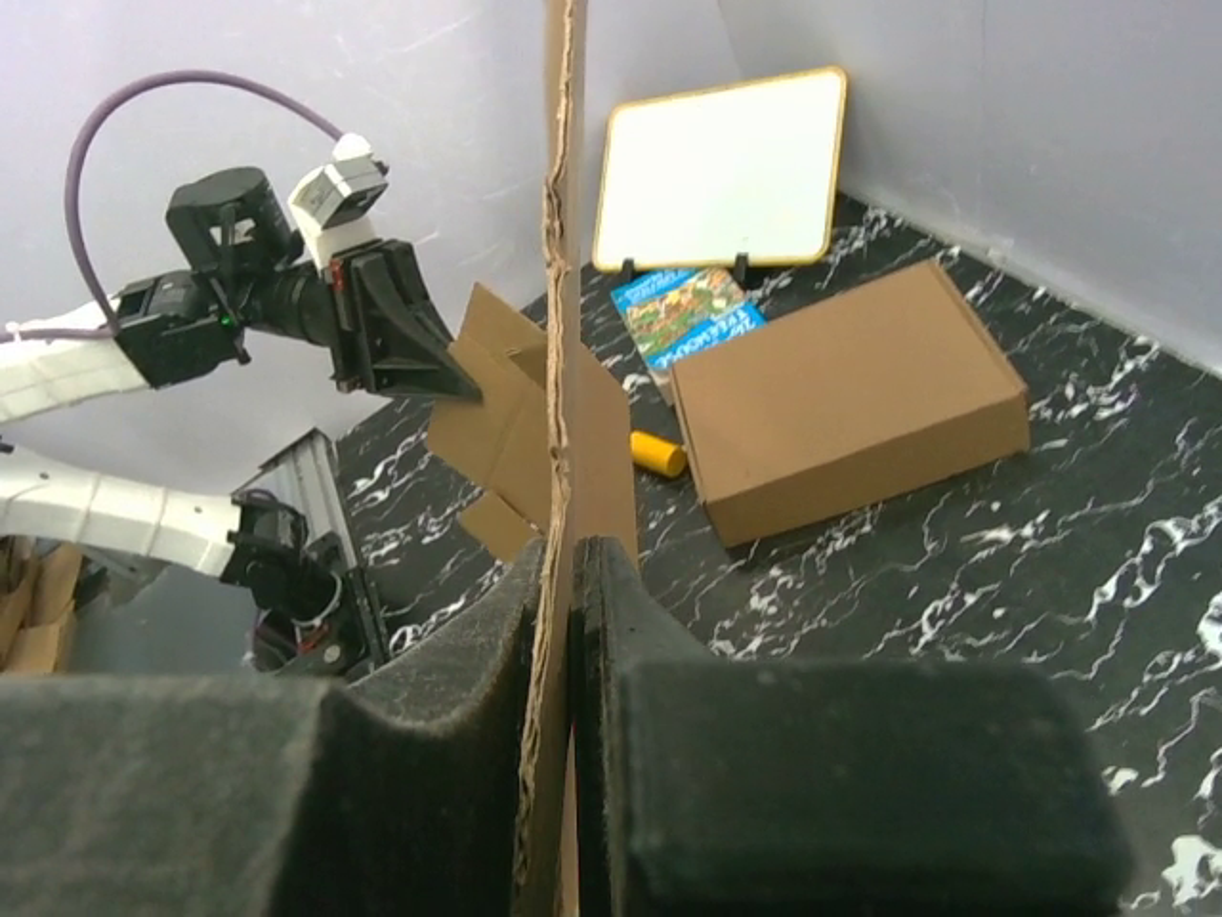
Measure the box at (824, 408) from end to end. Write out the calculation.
Actual size ≈ 26.0 cm
Opposite edges: (690, 457), (997, 347)
Size in the image = sqrt((997 - 690)^2 + (457 - 347)^2) = 326 px
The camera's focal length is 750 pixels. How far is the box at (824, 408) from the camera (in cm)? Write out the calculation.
Depth = focal length * actual size / size in the image = 750 * 26.0 / 326 = 59.8 cm
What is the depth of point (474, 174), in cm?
92.4
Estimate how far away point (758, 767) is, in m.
0.033
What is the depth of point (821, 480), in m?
0.602
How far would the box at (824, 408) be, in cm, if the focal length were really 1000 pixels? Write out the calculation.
Depth = focal length * actual size / size in the image = 1000 * 26.0 / 326 = 79.8 cm
